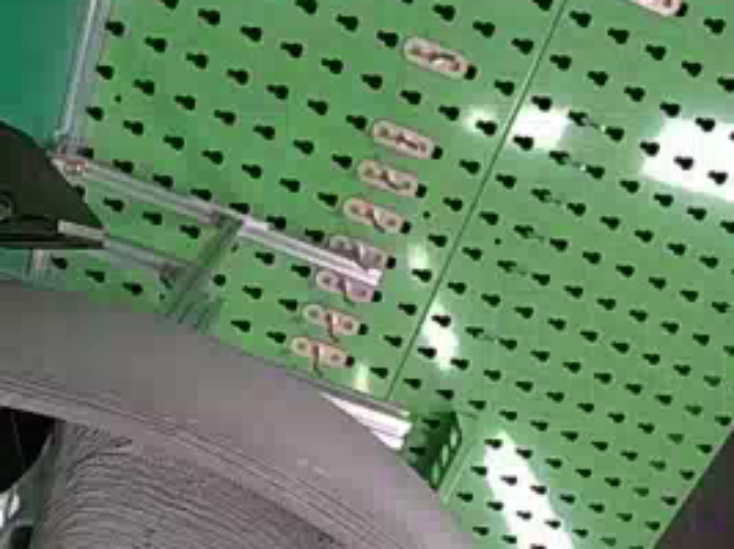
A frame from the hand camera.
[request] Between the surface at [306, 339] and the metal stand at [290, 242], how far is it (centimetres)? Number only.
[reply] 14.1
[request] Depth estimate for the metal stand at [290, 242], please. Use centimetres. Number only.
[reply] 74.3
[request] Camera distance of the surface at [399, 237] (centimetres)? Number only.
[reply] 76.9
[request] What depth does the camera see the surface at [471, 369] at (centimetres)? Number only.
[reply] 83.0
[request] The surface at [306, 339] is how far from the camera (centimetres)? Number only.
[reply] 80.2
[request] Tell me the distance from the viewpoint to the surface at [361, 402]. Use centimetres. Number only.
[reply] 36.1
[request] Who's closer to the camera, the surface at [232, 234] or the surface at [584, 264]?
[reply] surface at [232, 234]
